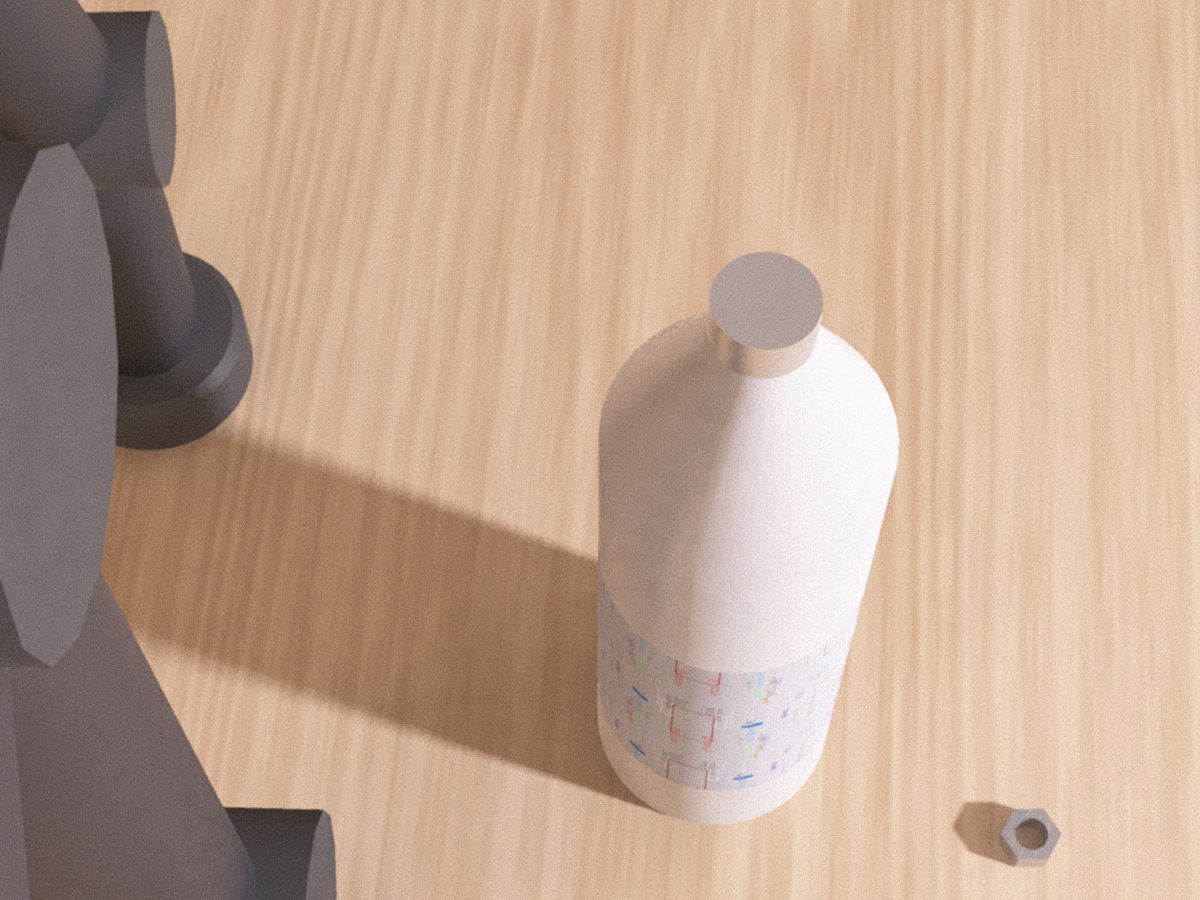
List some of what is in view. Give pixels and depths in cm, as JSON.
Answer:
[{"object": "bottle", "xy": [735, 543], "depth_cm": 65.1}]

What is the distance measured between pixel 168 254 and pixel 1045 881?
0.40m

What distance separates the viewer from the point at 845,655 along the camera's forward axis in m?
0.78

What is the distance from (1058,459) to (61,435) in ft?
2.10

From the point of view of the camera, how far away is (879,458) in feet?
2.17

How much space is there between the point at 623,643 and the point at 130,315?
24.6 cm

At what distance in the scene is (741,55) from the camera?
1025 millimetres

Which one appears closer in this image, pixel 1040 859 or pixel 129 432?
pixel 1040 859

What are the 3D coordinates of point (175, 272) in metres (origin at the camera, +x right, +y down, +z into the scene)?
(-0.160, -0.067, 0.871)

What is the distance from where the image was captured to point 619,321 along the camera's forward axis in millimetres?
963

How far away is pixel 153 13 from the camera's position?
2.538 ft

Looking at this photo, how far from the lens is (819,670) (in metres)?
0.75

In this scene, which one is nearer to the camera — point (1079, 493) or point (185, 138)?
point (1079, 493)

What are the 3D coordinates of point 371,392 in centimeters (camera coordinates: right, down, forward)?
(-9.4, -2.4, 94.7)

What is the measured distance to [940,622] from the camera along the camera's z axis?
902mm

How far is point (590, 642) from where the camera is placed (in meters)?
0.90

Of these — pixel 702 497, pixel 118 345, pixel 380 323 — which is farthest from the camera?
pixel 380 323

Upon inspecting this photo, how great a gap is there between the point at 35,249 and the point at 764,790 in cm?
54.5
